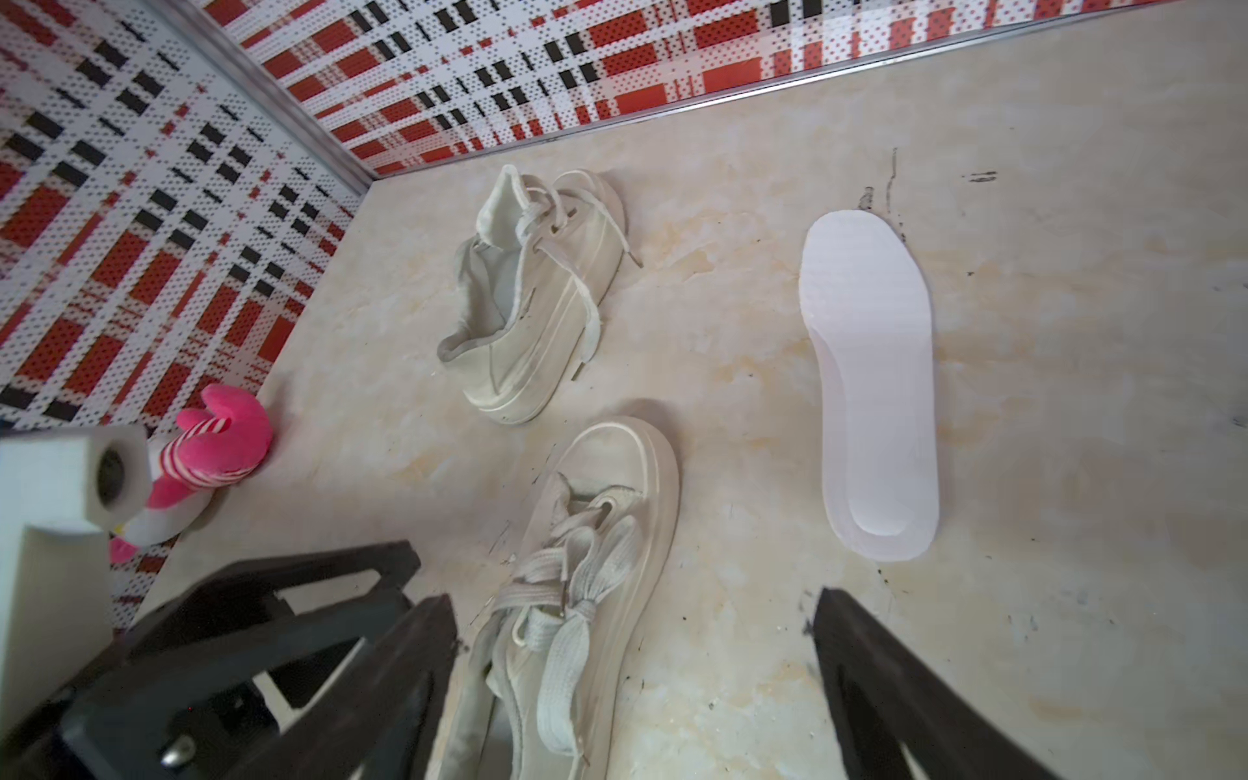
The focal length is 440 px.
What is the longest measurement of the white insole @ column 860, row 285?
A: 25cm B: 42cm
A: 25cm

Say the depth of the tongue @ column 500, row 215.
A: 52cm B: 35cm
B: 35cm

